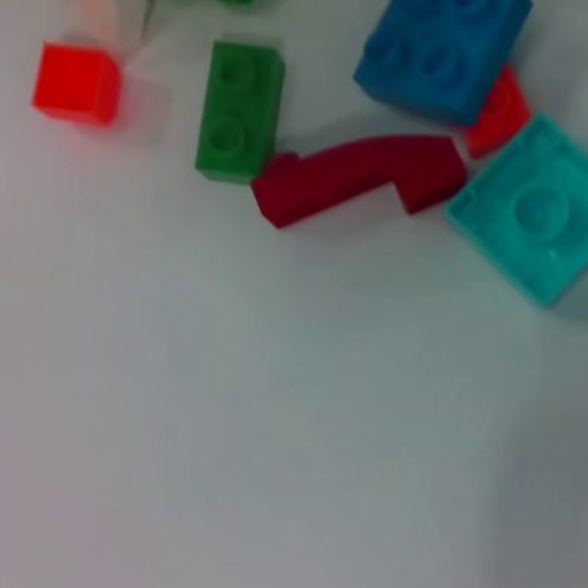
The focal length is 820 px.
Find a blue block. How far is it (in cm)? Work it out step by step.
Location: (439, 47)
Endpoints: (386, 11), (502, 65)
Size in the image = √((502 - 386)² + (65 - 11)²) = 128 px
Actual size ≈ 3.0 cm
Distance = focal length × actual size / size in the image = 820 × 3.0 / 128 = 19.2 cm
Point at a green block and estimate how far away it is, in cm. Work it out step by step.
Location: (246, 78)
Endpoints: (230, 181), (251, 46)
Size in the image = √((251 - 230)² + (181 - 46)²) = 137 px
Actual size ≈ 3.4 cm
Distance = focal length × actual size / size in the image = 820 × 3.4 / 137 = 20.4 cm
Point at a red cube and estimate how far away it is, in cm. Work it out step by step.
Location: (78, 78)
Endpoints: (72, 119), (84, 48)
Size in the image = √((84 - 72)² + (119 - 48)²) = 72 px
Actual size ≈ 1.8 cm
Distance = focal length × actual size / size in the image = 820 × 1.8 / 72 = 20.5 cm
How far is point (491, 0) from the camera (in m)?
0.19
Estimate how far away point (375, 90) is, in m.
0.20
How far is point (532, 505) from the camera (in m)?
0.19
